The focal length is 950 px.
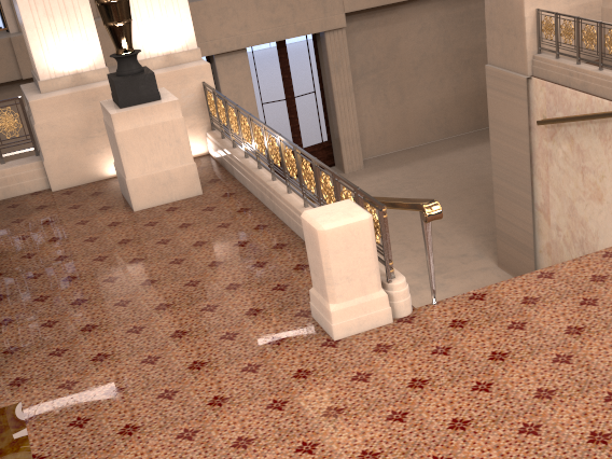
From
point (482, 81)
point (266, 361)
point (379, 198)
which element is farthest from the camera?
point (482, 81)

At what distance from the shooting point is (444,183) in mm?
17794

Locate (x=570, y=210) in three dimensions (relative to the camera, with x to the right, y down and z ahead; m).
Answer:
(3.34, -0.24, 11.94)

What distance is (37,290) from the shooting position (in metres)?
8.06

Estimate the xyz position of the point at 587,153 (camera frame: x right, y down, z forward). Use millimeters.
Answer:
(3345, -902, 11285)

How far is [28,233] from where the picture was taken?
9429 millimetres

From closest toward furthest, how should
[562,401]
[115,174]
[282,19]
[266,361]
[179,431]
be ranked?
[562,401]
[179,431]
[266,361]
[115,174]
[282,19]

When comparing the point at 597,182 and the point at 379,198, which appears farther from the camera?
the point at 597,182

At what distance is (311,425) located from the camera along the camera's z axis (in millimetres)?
5491

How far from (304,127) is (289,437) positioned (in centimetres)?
1401

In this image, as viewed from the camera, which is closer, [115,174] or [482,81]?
[115,174]

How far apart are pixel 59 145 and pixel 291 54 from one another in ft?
28.7

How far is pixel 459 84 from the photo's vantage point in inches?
791

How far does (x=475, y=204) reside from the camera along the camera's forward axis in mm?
16591

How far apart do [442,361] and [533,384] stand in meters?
0.65

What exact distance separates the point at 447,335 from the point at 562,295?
0.92 metres

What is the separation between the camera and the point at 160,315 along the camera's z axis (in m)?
7.24

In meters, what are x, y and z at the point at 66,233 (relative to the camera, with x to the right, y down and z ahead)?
(-2.26, 0.05, 9.27)

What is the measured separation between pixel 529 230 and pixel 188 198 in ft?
17.4

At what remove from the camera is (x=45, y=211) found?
32.7 feet

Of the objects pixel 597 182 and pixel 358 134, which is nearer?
pixel 597 182

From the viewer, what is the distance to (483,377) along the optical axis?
5673mm

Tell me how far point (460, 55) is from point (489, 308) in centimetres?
1414
